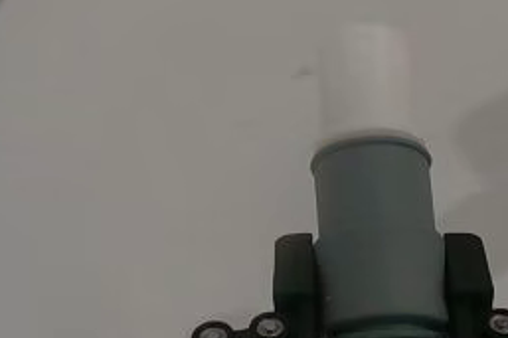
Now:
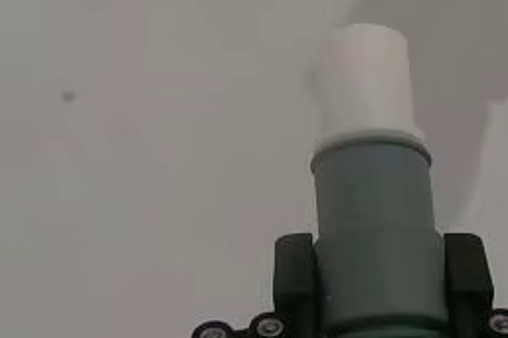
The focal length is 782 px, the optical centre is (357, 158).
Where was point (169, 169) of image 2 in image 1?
hidden
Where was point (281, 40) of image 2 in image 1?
out of view
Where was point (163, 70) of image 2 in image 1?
[412, 32]
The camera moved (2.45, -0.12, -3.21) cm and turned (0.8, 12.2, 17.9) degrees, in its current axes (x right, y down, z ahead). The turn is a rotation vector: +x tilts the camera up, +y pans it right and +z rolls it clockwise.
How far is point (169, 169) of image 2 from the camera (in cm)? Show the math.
Match in image 1: hidden, so can't triangulate
Depth by eye ≈ 28.5 cm
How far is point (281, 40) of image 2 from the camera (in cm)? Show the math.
Match in image 1: out of view, so can't triangulate
Depth by eye ≈ 31.4 cm
